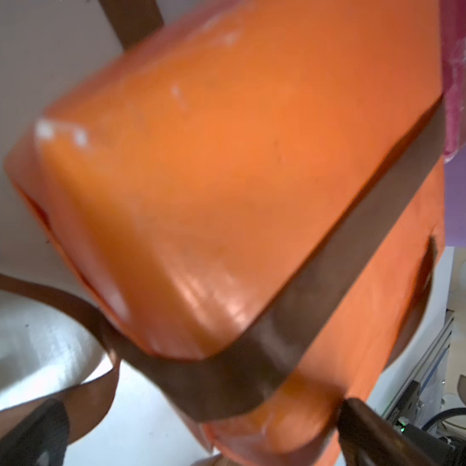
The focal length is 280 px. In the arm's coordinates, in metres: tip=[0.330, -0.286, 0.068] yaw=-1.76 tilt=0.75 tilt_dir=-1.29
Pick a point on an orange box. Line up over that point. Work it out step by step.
Orange box: at (216, 175)
Spot straight below the gripper: (204, 412)
Error right in the image ≈ -0.021 m (as if seen from straight overhead; perspective puts the point's pixel right of the landing spot)
Error up in the image ≈ 0.069 m
Image right, in the arm's axes = (cos(yaw), sin(yaw)) = (cos(-1.76), sin(-1.76)) = (-0.188, -0.982)
Image up, in the arm's axes = (-sin(yaw), cos(yaw)) = (0.982, -0.188)
Move = error right × image right + error up × image up = -0.021 × (-0.188, -0.982) + 0.069 × (0.982, -0.188) = (0.072, 0.008) m
Goal = tip + move = (0.330, -0.286) + (0.072, 0.008) = (0.402, -0.278) m
Length of the move = √(0.072² + 0.008²) = 0.072 m
Lined up before the move (within 0.02 m)? 0.072 ≥ 0.02, so no
